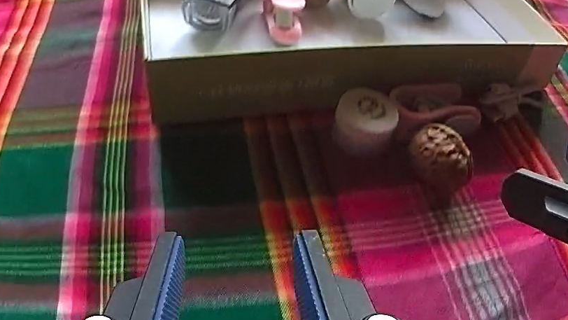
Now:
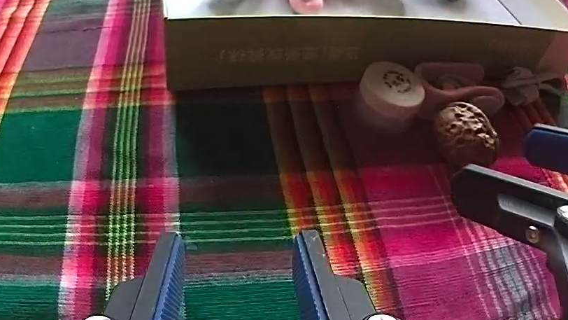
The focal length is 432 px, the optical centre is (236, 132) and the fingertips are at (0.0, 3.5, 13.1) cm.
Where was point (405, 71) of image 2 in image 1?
[380, 96]
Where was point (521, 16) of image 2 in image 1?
[502, 30]
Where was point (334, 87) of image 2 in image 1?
[312, 116]
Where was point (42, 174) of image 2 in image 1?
[38, 207]
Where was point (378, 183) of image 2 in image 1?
[355, 207]
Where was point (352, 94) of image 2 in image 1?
[329, 122]
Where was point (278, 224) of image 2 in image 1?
[259, 249]
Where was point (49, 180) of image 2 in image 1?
[45, 213]
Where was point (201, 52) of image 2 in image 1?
[184, 85]
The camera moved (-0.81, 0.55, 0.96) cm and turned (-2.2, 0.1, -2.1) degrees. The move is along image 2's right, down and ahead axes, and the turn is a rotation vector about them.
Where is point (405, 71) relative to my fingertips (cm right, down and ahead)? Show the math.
Match in image 1: (380, 96)
Lens distortion: too large to triangulate
Depth by eye ≈ 16.8 cm
Right of the camera ≈ 7.0 cm
Down from the camera ≈ -2.5 cm
Offset = (right, down, depth) - fingertips = (7.0, -2.5, 16.8) - (0.0, 3.5, 13.1) = (7.0, -6.0, 3.7) cm
Between the fingers? no
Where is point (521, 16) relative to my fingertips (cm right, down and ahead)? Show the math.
Match in image 1: (502, 30)
Lens distortion: too large to triangulate
Depth by eye ≈ 23.9 cm
Right of the camera ≈ 19.3 cm
Down from the camera ≈ -7.9 cm
Offset = (right, down, depth) - fingertips = (19.3, -7.9, 23.9) - (0.0, 3.5, 13.1) = (19.3, -11.4, 10.8) cm
Between the fingers? no
